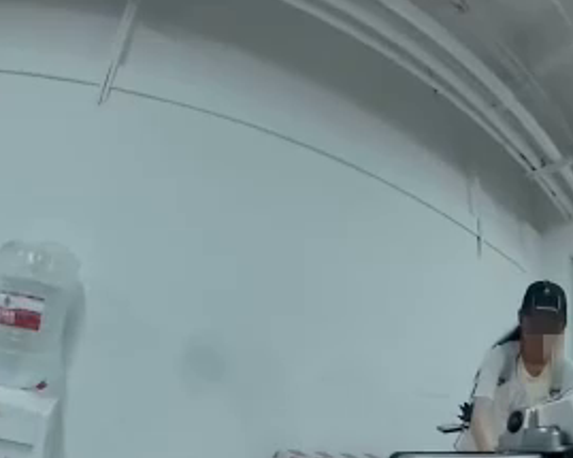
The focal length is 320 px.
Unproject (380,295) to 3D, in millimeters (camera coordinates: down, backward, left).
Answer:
(314, -1720, -481)

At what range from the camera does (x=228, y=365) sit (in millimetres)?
1183

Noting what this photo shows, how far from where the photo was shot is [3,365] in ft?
1.948

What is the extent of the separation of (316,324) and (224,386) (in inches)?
19.83

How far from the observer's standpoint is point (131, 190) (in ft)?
3.882

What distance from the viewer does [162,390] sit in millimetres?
1014

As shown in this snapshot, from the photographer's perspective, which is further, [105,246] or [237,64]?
[237,64]

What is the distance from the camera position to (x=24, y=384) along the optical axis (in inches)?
24.64

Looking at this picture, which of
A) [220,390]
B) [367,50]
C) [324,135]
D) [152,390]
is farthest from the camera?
[367,50]

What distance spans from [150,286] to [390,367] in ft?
4.184

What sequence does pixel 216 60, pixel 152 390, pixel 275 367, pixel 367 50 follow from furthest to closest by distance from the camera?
pixel 367 50 > pixel 216 60 > pixel 275 367 > pixel 152 390

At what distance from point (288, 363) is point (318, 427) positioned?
1.116ft

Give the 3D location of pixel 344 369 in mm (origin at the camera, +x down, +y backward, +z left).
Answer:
(623, -1480, -297)

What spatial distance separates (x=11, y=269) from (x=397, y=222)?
1868 millimetres

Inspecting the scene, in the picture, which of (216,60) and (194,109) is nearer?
(194,109)

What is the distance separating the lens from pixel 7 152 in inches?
37.78

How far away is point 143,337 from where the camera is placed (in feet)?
3.399

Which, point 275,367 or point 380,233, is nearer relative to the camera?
point 275,367

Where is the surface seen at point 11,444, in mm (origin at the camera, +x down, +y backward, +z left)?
(559, -495, 678)

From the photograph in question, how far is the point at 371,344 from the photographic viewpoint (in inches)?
63.34

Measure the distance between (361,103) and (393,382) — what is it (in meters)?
1.572

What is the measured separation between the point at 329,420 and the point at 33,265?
4.534ft

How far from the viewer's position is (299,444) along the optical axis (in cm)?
125.8
